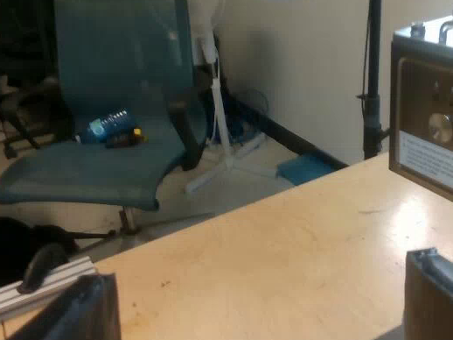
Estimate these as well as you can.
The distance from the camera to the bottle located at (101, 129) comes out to 169 cm.
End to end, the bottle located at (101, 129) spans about 19 cm.
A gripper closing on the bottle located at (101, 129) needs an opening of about 7 cm.
